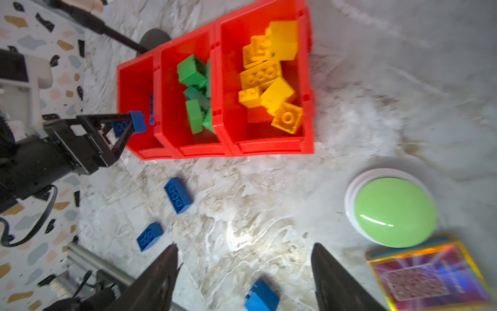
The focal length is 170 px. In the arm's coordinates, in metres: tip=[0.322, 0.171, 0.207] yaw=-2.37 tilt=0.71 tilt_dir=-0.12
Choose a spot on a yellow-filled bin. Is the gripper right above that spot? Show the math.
Yellow-filled bin: at (268, 148)
Where the gripper would land: (303, 197)
Gap right in the image ≈ -0.039 m
Gap up in the image ≈ 0.067 m
Image right, in the arm's axes = (cos(yaw), sin(yaw)) = (cos(-2.37), sin(-2.37)) = (-0.717, -0.697)
Image up, in the arm's axes = (-sin(yaw), cos(yaw)) = (0.697, -0.717)
Move = gap right * image right + gap up * image up = -0.039 * (-0.717, -0.697) + 0.067 * (0.697, -0.717) = (0.075, -0.021) m
Target = tip + move = (0.322, 0.171) + (0.075, -0.021) = (0.397, 0.150) m
Distance to move = sqrt(0.075^2 + (-0.021)^2) = 0.078 m
Lined up (within 0.02 m)? 0.078 >= 0.02, so no
